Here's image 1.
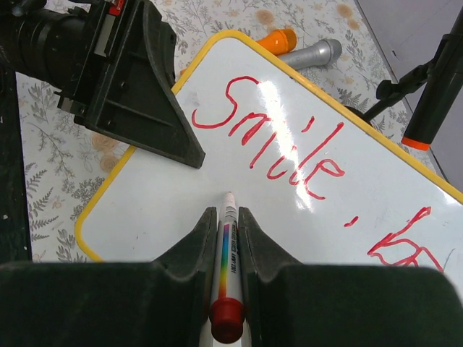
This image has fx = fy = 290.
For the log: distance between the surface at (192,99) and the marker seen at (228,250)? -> 5.5 inches.
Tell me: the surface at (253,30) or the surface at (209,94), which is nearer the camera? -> The surface at (209,94).
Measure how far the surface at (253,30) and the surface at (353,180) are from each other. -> 18.8 inches.
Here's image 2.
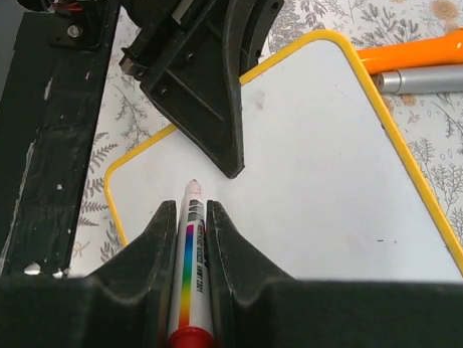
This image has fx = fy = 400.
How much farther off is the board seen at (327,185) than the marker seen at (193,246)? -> 4.4 inches.
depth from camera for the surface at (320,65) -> 8.8 inches.
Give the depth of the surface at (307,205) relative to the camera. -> 9.2 inches.
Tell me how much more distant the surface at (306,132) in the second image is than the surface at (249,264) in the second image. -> 5.6 inches.
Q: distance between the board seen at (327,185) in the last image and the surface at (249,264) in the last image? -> 5.8 inches.
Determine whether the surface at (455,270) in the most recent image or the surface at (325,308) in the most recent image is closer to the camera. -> The surface at (325,308) in the most recent image.
